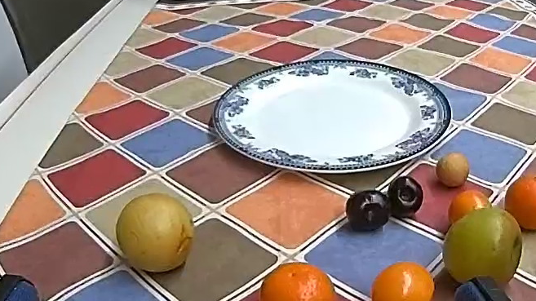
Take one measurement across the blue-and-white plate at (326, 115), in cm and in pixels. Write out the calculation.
Physical span ≈ 21.6 cm
Edges: (213, 115), (450, 115)
Span in the image = 450 - 213 = 237 px
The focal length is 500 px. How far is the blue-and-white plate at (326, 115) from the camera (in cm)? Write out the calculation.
Distance = focal length × physical span / span in the image = 500 × 21.6 / 237 = 45.6 cm
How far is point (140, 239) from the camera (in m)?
0.286
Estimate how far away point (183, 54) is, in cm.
65.1
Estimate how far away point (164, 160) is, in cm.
42.5
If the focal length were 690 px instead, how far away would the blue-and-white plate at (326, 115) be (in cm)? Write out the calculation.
Distance = focal length × physical span / span in the image = 690 × 21.6 / 237 = 62.9 cm
